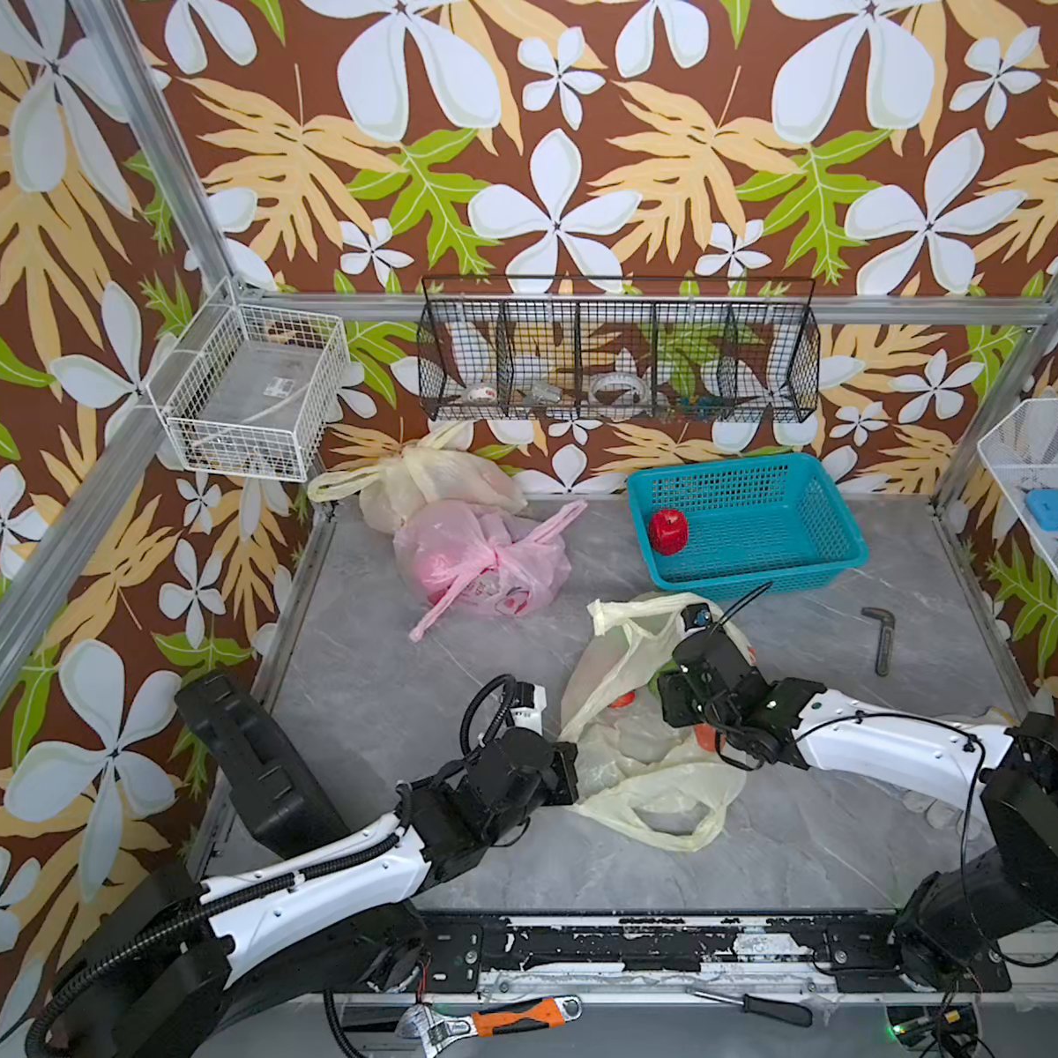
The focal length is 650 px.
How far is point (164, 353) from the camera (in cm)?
80.0
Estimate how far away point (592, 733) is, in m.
0.871
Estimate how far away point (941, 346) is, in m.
1.023
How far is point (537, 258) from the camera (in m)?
0.907
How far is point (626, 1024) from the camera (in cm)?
72.7
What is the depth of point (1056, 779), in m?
0.496
